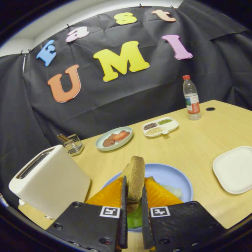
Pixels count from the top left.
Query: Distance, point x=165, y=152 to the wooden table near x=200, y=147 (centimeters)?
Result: 11.9 centimeters
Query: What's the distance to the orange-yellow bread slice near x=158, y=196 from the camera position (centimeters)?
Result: 8.4 centimeters
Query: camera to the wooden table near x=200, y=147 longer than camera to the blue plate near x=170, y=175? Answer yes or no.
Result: yes
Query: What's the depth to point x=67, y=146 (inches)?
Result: 22.7 inches
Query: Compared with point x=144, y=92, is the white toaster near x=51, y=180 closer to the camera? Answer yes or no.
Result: yes
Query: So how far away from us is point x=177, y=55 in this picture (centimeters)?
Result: 61.7 centimeters
